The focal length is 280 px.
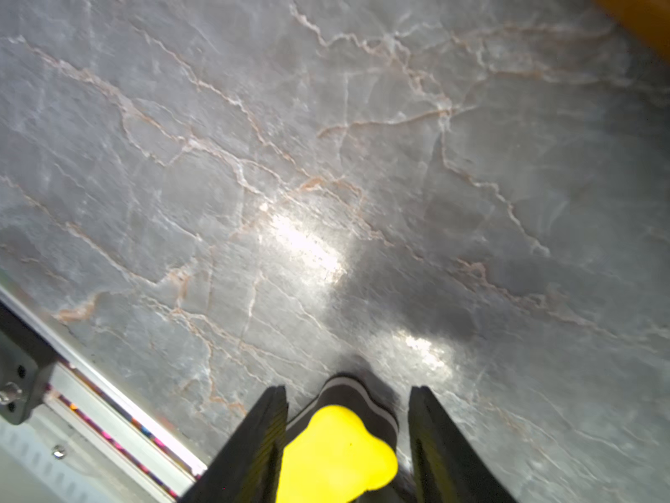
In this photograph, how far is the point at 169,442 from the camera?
0.177 meters

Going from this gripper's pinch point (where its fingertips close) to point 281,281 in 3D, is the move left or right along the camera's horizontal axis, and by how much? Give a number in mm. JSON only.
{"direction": "left", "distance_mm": 27}

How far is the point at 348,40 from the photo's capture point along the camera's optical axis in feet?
0.309

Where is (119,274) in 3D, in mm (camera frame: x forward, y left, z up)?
(150, 112, -11)

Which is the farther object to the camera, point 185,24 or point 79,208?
point 79,208

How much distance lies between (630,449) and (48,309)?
0.291 meters

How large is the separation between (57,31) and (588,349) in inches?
9.60

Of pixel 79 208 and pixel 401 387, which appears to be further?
pixel 79 208

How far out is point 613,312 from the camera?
94mm

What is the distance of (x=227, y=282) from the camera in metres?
0.133

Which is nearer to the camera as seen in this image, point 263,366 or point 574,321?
point 574,321

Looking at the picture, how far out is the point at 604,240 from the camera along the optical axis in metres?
0.090

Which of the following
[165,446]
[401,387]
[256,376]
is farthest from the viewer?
[165,446]

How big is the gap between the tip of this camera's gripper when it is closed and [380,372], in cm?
3.3

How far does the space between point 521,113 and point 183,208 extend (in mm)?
136

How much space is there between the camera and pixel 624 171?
0.274 feet

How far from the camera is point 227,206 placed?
0.403 feet

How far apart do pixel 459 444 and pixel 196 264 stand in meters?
0.123

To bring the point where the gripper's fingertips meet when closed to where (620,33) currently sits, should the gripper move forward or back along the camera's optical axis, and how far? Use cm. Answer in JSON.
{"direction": "back", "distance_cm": 2.1}

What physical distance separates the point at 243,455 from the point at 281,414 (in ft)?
0.094

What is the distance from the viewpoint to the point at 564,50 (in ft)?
0.261

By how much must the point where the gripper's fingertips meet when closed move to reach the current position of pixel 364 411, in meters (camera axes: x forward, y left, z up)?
(0.021, -0.008, -0.013)

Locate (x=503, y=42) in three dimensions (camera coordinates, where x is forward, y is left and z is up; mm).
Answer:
(83, -52, 60)

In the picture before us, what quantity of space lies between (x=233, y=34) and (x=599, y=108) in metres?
0.124

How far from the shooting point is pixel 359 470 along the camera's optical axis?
0.375 feet

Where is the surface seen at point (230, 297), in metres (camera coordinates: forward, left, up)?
(0.135, 0.049, -0.020)

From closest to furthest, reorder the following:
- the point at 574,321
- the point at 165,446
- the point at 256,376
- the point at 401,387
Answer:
the point at 574,321
the point at 401,387
the point at 256,376
the point at 165,446
